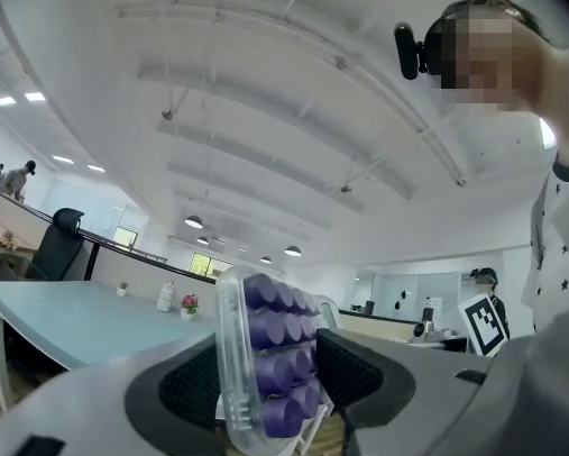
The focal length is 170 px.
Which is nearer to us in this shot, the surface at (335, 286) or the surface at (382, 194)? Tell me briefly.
The surface at (382, 194), I think.
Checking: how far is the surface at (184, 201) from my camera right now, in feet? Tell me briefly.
17.0 feet.
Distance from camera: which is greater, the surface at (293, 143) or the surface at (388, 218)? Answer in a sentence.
I'd go with the surface at (388, 218).
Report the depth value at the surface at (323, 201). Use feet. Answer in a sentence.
Its depth is about 14.7 feet.
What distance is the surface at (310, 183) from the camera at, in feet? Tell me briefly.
Looks like 13.1 feet.
